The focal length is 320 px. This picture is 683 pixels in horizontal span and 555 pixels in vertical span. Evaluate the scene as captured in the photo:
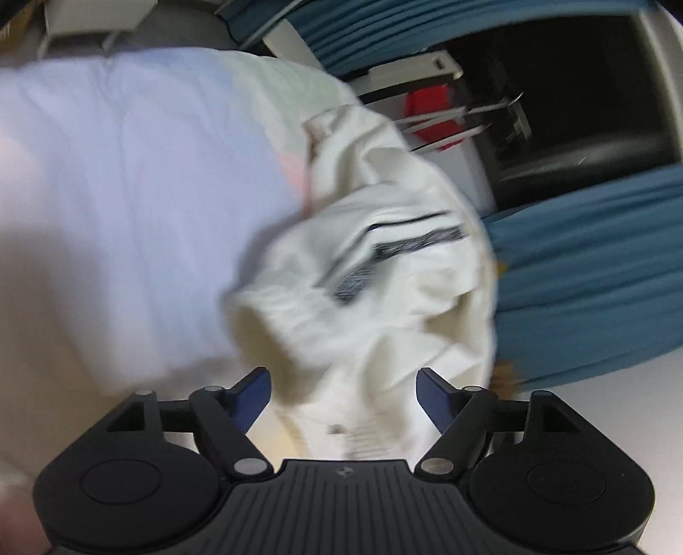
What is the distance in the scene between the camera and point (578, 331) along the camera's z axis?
5.590ft

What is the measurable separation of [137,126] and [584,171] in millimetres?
2147

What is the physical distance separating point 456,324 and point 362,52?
63.02 inches

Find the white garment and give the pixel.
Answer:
(375, 273)

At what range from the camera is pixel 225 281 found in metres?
0.209

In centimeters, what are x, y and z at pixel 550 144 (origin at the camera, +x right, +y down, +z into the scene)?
(121.3, -90.6, 144.7)

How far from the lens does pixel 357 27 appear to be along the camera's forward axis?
4.001 ft

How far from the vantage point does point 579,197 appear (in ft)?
4.211

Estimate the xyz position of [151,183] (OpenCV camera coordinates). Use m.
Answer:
(-0.123, -0.072, 0.165)

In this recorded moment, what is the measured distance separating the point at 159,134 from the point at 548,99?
6.637 feet

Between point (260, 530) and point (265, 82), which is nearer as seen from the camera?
point (260, 530)

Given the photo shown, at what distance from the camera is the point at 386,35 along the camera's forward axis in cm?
121.7

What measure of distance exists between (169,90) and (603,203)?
6.333ft

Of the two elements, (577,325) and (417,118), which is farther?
(577,325)

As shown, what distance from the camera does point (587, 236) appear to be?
1.417 metres

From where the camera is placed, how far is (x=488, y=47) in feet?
4.089

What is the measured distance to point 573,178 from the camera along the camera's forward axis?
1.490 meters

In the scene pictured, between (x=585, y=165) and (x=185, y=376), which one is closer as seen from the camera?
(x=185, y=376)
